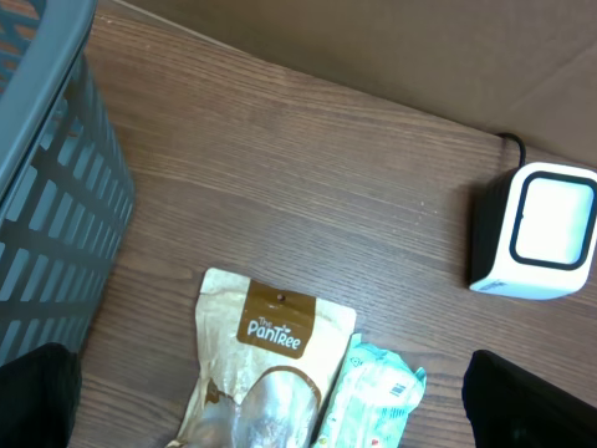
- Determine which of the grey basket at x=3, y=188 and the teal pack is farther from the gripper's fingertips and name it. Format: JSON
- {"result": "teal pack"}
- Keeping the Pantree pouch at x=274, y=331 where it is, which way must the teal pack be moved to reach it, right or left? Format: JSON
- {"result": "left"}
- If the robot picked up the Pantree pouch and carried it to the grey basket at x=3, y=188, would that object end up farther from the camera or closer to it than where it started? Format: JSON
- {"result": "closer"}
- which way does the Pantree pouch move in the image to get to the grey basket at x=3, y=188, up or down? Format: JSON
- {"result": "up"}
